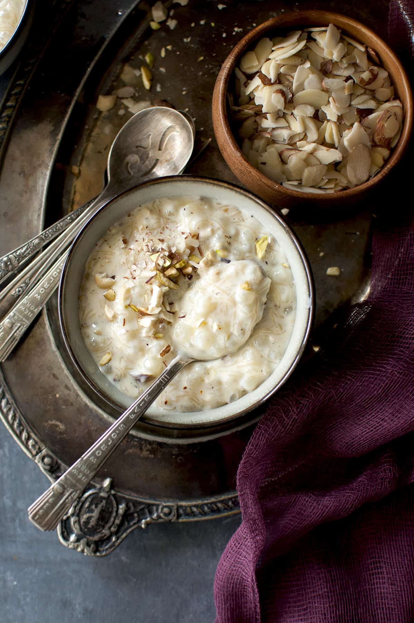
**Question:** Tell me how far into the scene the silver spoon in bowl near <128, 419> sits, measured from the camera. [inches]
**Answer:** 13.5 in

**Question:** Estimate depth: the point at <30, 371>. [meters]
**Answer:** 0.394 m

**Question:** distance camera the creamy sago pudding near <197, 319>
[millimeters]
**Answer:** 347 mm

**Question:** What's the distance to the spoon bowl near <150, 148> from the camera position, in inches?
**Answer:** 15.5 in

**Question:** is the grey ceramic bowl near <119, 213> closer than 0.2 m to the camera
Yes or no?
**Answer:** no

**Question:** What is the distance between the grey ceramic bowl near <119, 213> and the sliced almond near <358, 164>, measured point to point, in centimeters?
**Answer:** 12.0 cm

